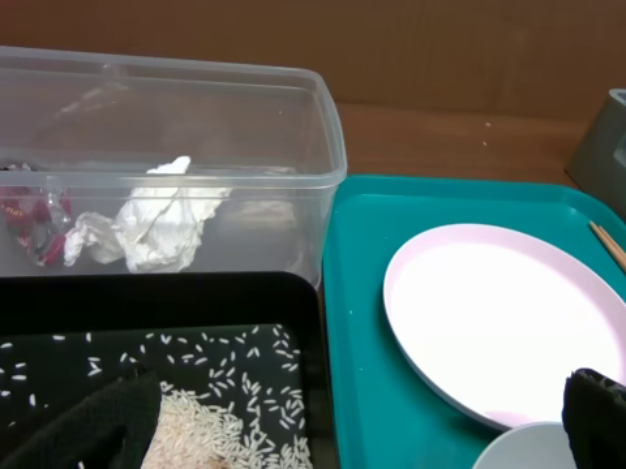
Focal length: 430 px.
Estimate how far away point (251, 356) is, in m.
0.27
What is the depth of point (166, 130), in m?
0.39
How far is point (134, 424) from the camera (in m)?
0.09
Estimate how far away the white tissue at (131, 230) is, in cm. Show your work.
Real size ≈ 7.3 cm
Edge pixels: (71, 230), (202, 230)
Size in the image = 202 - 71 = 131 px
Depth = focal length × real size / size in the image = 430 × 7.3 / 131 = 24.0 cm
